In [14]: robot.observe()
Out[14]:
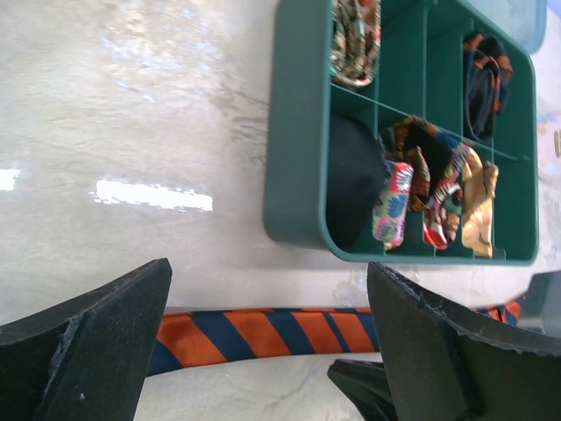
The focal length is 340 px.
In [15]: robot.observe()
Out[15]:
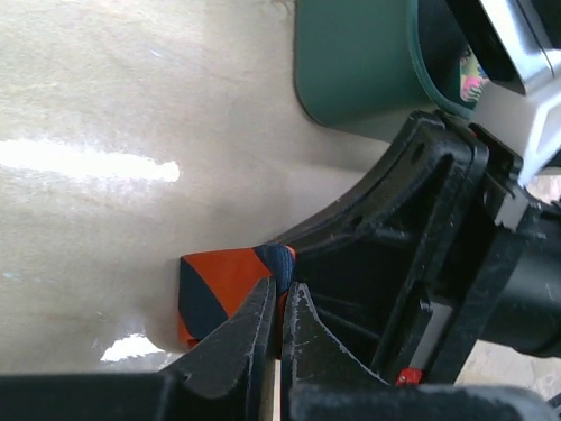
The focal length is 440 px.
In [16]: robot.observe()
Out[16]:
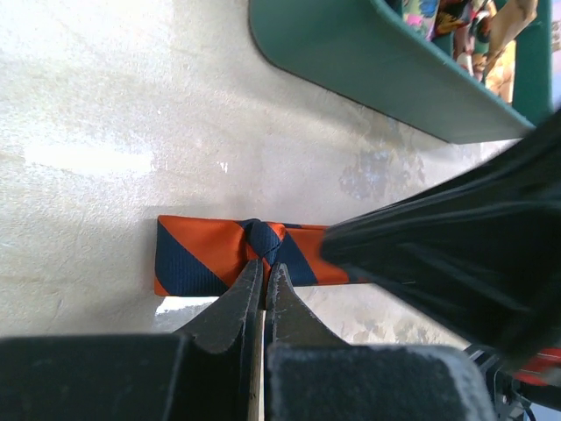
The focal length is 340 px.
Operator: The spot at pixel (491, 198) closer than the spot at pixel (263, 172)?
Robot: Yes.
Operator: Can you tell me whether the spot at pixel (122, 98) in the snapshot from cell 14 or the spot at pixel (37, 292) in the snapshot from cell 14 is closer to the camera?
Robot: The spot at pixel (37, 292) in the snapshot from cell 14.
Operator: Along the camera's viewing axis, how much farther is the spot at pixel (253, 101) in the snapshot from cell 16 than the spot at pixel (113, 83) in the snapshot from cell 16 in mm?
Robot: Approx. 49 mm.
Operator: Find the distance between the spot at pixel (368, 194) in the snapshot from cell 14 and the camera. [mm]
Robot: Approx. 244 mm.
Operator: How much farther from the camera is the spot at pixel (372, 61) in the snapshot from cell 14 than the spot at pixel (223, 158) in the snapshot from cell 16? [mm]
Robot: 75 mm.
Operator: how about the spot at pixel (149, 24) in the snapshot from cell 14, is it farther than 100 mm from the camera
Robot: Yes.
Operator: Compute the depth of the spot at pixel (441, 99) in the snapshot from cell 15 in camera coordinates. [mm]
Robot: Approx. 174 mm.
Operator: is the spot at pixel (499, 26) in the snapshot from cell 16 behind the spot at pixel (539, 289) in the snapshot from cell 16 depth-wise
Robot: Yes.
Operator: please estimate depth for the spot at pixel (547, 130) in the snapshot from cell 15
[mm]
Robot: Approx. 126 mm.
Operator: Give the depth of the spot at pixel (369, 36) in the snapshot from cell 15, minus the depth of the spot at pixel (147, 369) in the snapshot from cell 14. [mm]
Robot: 61 mm.
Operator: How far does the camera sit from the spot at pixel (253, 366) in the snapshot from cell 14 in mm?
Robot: Approx. 262 mm.
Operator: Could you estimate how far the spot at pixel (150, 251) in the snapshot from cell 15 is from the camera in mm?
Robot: Approx. 185 mm.
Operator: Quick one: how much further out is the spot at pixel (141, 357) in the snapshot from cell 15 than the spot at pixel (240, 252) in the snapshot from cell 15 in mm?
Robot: Approx. 24 mm.
